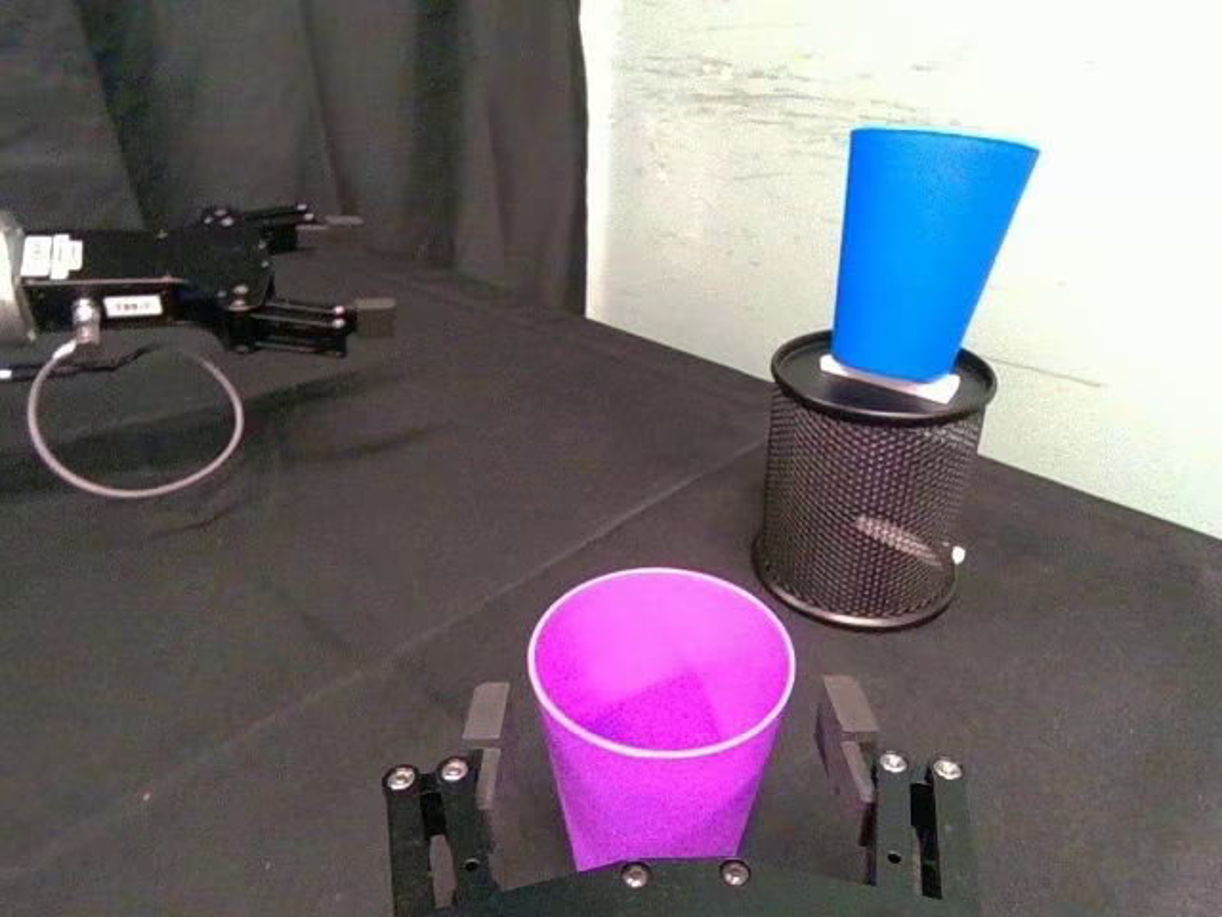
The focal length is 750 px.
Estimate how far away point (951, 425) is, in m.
0.262
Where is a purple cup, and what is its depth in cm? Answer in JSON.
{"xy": [659, 667], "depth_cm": 22.1}
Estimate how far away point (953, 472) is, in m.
0.276
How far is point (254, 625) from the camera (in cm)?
30.4
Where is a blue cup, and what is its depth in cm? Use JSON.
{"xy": [930, 199], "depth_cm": 24.4}
